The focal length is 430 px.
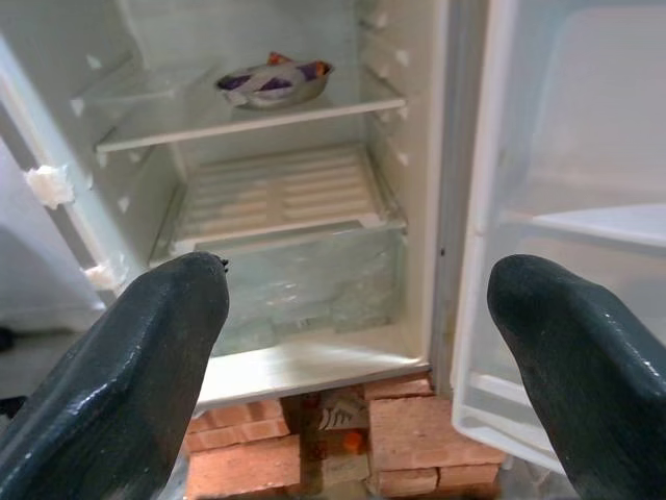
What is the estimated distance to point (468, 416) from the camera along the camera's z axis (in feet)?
1.743

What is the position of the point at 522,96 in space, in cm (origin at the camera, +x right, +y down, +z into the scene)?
(14.2, -11.6, 32.2)

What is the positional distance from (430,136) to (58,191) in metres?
0.393

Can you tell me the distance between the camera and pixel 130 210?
572mm

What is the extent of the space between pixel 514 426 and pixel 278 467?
1.456 feet

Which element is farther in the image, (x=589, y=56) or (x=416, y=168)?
(x=416, y=168)

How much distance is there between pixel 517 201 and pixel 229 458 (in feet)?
2.265

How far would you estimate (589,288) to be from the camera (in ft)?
0.244

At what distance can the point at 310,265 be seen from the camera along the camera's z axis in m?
0.661

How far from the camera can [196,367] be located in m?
0.083

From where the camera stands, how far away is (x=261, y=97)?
1.752 feet

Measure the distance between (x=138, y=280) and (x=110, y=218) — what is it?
50.8 cm

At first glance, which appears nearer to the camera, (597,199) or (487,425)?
(597,199)

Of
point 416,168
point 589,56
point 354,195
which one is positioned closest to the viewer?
point 589,56

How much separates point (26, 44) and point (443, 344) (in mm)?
596

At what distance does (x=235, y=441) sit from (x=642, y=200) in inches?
29.01

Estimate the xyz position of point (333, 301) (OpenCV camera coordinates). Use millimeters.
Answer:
(-3, 88, 721)

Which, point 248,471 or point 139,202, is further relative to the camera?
point 248,471

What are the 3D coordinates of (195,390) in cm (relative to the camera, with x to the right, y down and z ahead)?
(-2.8, 2.8, 8.4)

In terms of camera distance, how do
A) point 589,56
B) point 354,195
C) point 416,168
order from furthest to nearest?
point 354,195 → point 416,168 → point 589,56

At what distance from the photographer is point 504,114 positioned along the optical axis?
31.3cm

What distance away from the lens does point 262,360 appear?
73.2 centimetres

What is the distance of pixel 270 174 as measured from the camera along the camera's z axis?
0.748m
